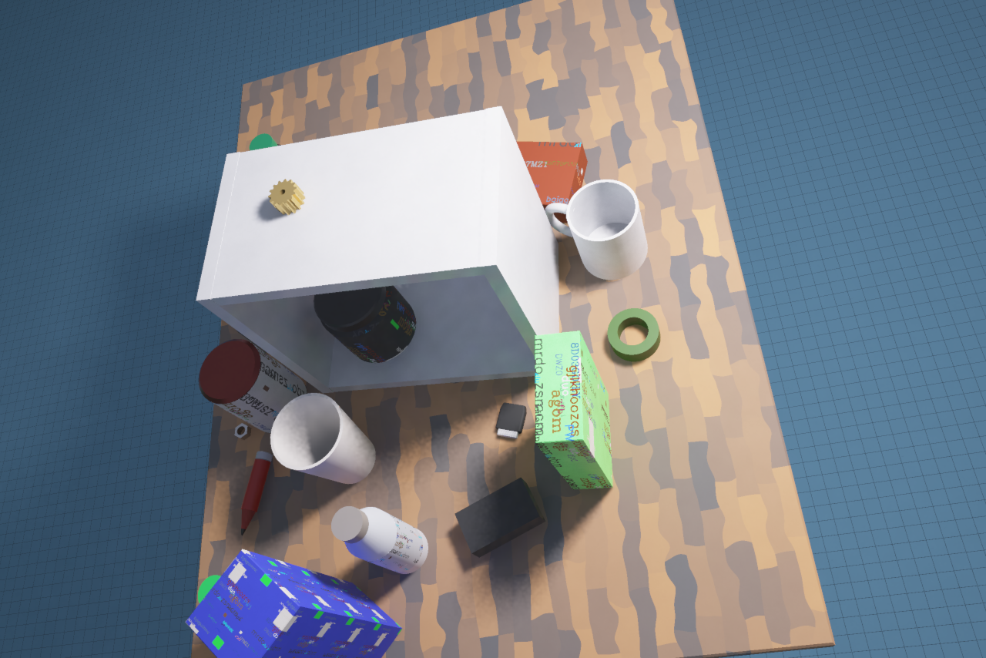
Can you tell me whether the nut @ [240, 428] or the box @ [289, 614] is closer to the camera? box
is the plug @ [511, 420] nearer to camera compared to the point at [336, 212]
Return a boolean. False
Which object lies further away from the lens, the point at [245, 143] or the mug @ [601, 220]? point at [245, 143]
How far does the point at [956, 637] lie from the point of view of this shot? (in meters) Digits only. 1.355
